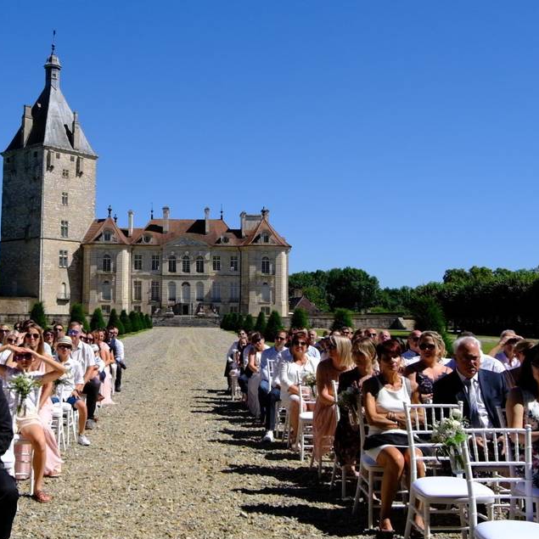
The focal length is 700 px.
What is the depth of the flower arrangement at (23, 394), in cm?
610.5
